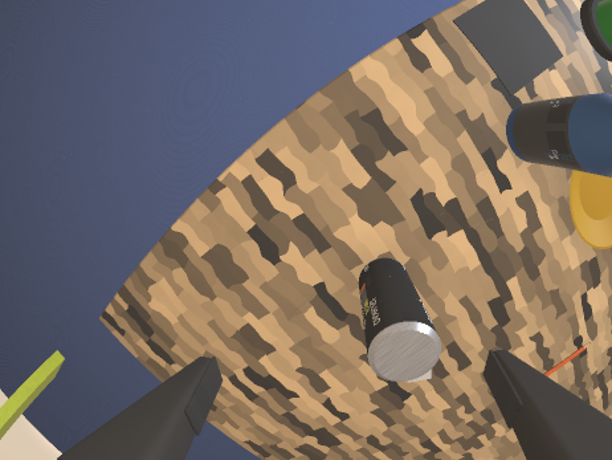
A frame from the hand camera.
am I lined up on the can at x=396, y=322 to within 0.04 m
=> Nope.
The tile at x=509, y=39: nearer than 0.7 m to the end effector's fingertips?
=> Yep.
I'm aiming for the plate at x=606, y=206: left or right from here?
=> It's right for the plate at x=606, y=206.
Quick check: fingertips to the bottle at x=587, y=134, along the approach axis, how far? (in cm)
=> 11.3 cm or so.
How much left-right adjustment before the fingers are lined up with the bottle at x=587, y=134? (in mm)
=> About 167 mm right.
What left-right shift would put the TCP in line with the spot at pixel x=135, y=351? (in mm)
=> Estimate: 302 mm left.
